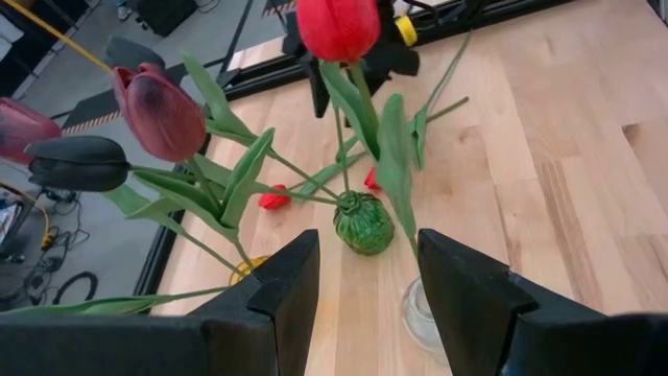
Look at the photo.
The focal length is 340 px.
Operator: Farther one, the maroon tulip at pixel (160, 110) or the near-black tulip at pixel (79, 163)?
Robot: The near-black tulip.
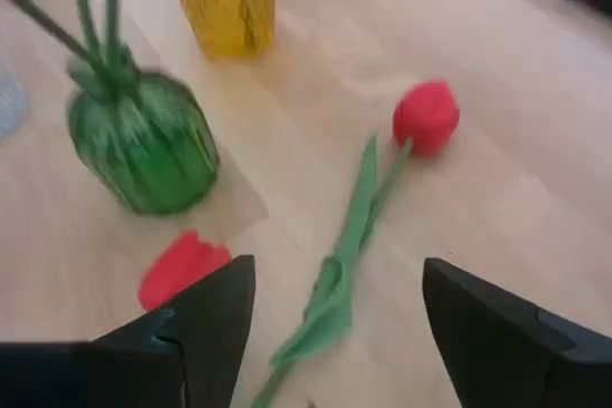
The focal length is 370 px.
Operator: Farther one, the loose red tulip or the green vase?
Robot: The loose red tulip.
